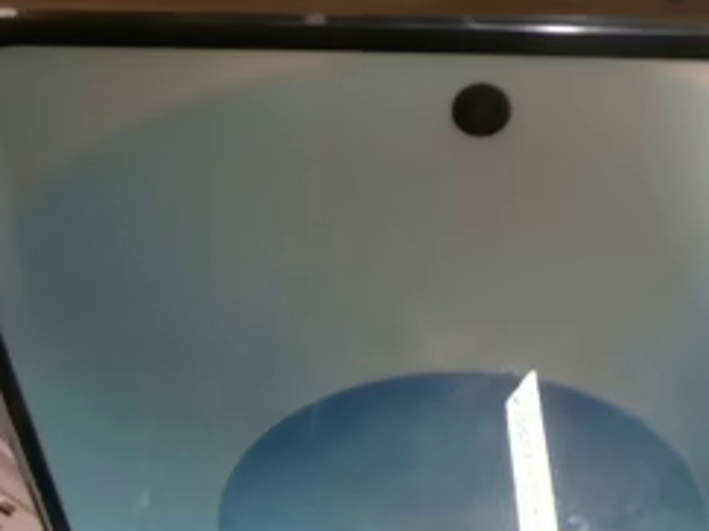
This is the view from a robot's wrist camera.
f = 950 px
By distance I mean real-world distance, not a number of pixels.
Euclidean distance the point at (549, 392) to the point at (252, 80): 3.2 cm
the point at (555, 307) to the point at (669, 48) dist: 2.0 cm
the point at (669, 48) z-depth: 5.7 cm
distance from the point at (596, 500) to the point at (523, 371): 1.5 cm
